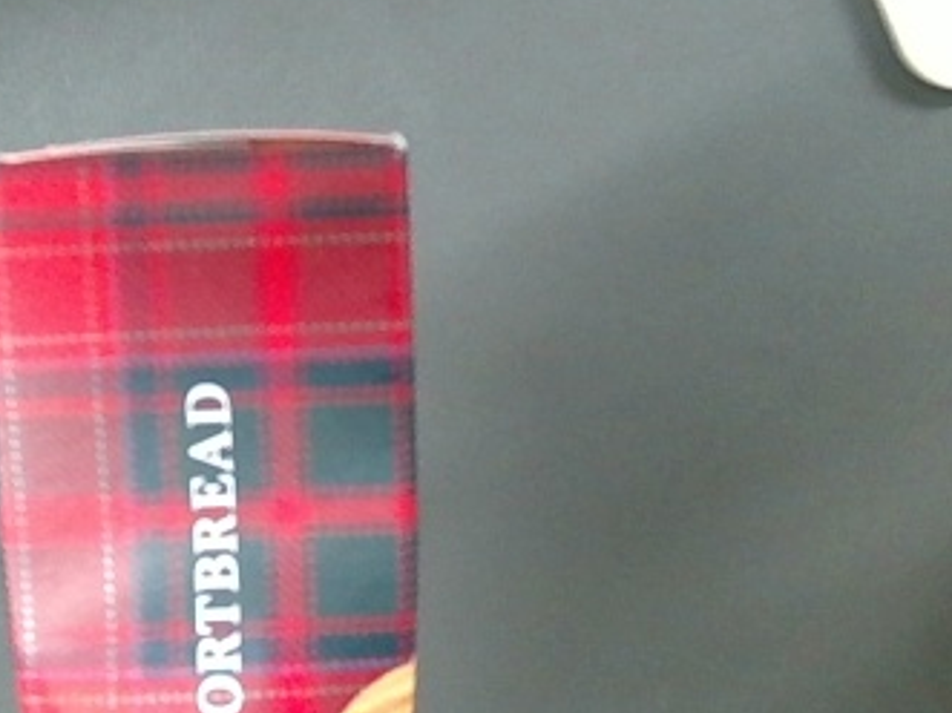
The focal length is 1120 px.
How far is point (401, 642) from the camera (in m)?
0.103
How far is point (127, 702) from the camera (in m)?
0.101
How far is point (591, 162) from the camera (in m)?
0.493
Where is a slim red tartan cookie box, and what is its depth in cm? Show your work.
Position in the image: (194, 294)
Edge pixels: (15, 649), (412, 634)
Apparent size = √((412 − 15)² + (649 − 634)²) = 397 px
True size ≈ 3.6 cm
Distance from the camera = focal length × true size / apparent size = 1120 × 3.6 / 397 = 10.2 cm
